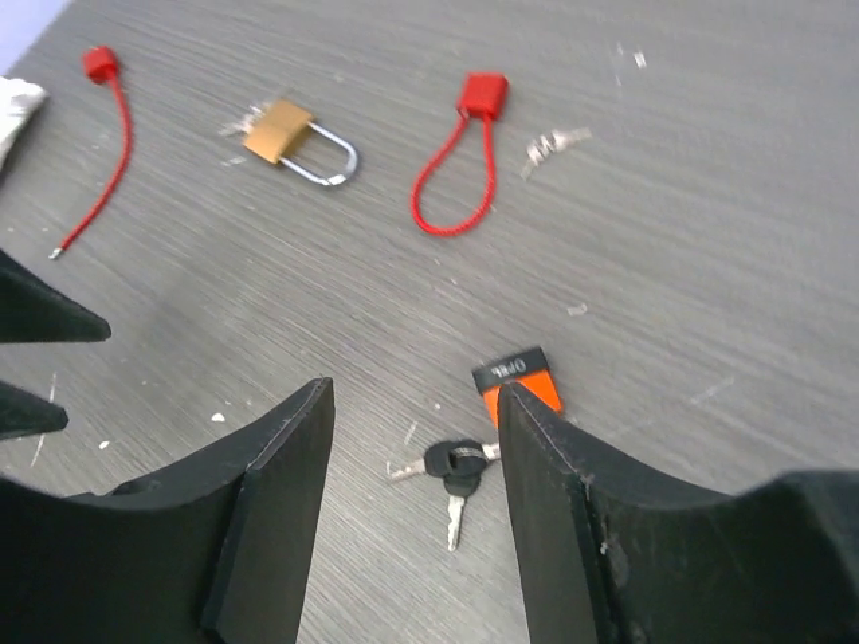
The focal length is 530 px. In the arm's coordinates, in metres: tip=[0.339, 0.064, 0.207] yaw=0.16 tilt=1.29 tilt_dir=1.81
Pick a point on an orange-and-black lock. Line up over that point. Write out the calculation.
Orange-and-black lock: pixel (526, 368)
Spot straight below the gripper: (499, 478)
Offset right in the image ≈ 0.022 m
Offset up in the image ≈ 0.060 m
Image right, in the arm's axes = (cos(yaw), sin(yaw)) = (cos(0.16), sin(0.16)) = (0.987, 0.159)
Image up, in the arm's axes = (-sin(yaw), cos(yaw)) = (-0.159, 0.987)
Move = offset right × image right + offset up × image up = 0.022 × (0.987, 0.159) + 0.060 × (-0.159, 0.987) = (0.012, 0.063) m
New position = tip + move = (0.339, 0.064) + (0.012, 0.063) = (0.351, 0.127) m
Distance to move = √(0.012² + 0.063²) = 0.064 m
Lined up to begin with (within 0.02 m)? 0.064 ≥ 0.02, so no
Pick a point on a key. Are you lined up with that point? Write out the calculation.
Key: pixel (461, 489)
Spot straight below the gripper: (499, 478)
Offset right in the image ≈ -0.023 m
Offset up in the image ≈ -0.007 m
Image right, in the arm's axes = (cos(yaw), sin(yaw)) = (cos(0.16), sin(0.16)) = (0.987, 0.159)
Image up, in the arm's axes = (-sin(yaw), cos(yaw)) = (-0.159, 0.987)
Move = offset right × image right + offset up × image up = -0.023 × (0.987, 0.159) + (-0.007) × (-0.159, 0.987) = (-0.022, -0.011) m
New position = tip + move = (0.339, 0.064) + (-0.022, -0.011) = (0.317, 0.053) m
Distance to move = √((-0.022)² + (-0.011)²) = 0.025 m
Lined up (within 0.02 m)? 0.025 ≥ 0.02, so no
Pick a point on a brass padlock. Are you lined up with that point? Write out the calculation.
Brass padlock: pixel (278, 133)
Spot straight below the gripper: (499, 478)
Offset right in the image ≈ -0.175 m
Offset up in the image ≈ 0.295 m
Image right, in the arm's axes = (cos(yaw), sin(yaw)) = (cos(0.16), sin(0.16)) = (0.987, 0.159)
Image up, in the arm's axes = (-sin(yaw), cos(yaw)) = (-0.159, 0.987)
Move = offset right × image right + offset up × image up = -0.175 × (0.987, 0.159) + 0.295 × (-0.159, 0.987) = (-0.220, 0.263) m
New position = tip + move = (0.339, 0.064) + (-0.220, 0.263) = (0.119, 0.327) m
Distance to move = √((-0.220)² + 0.263²) = 0.343 m
Lined up (within 0.02 m)? 0.343 ≥ 0.02, so no
